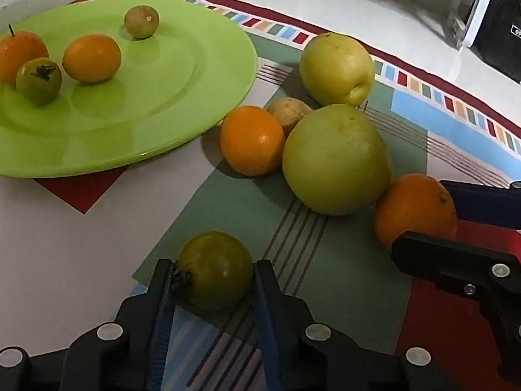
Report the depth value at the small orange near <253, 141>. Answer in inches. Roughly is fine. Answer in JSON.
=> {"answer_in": 6}
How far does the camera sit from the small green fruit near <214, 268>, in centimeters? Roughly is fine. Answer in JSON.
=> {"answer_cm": 11}
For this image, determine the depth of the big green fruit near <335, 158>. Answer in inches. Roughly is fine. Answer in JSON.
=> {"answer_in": 5}
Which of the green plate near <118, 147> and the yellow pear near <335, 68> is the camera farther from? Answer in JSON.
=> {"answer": "yellow pear"}
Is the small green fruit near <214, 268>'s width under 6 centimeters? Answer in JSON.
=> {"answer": true}
